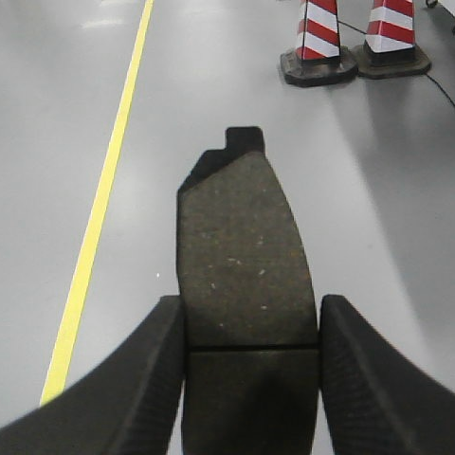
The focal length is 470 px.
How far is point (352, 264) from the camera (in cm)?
145.6
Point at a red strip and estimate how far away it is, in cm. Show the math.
Pixel: (378, 27)
Endpoints: (369, 26), (413, 36)
Apparent span = √((413 - 369)² + (36 - 26)²) = 45 px
Real span ≈ 21.9 cm
Depth = focal length × real span / apparent span = 470 × 21.9 / 45 = 228.7 cm
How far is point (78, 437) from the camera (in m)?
0.067
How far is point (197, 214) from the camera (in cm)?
13.3
